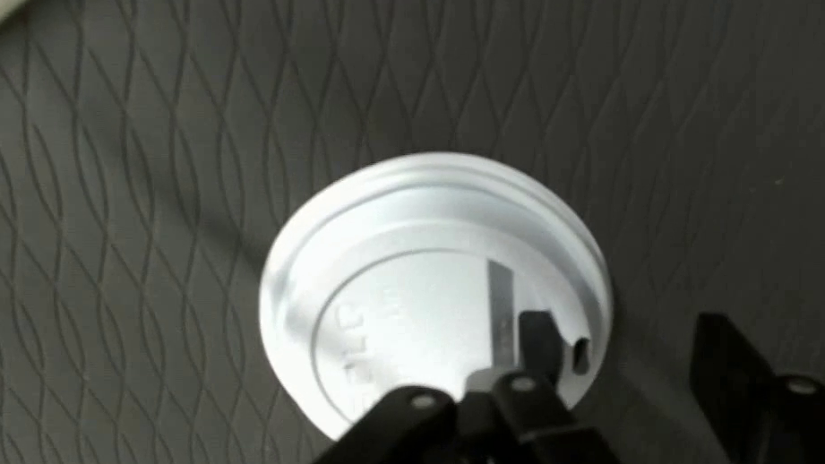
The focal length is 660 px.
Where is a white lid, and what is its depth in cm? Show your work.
Pixel: (426, 301)
Opposite edges: (259, 312), (606, 266)
Apparent span = sqrt((606 - 259)**2 + (312 - 266)**2) = 350 px
Actual span ~ 8.6 cm
Depth = focal length * actual span / apparent span = 660 * 8.6 / 350 = 16.2 cm
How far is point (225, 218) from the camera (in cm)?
16.0
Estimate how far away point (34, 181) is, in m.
0.15
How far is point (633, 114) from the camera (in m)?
0.15
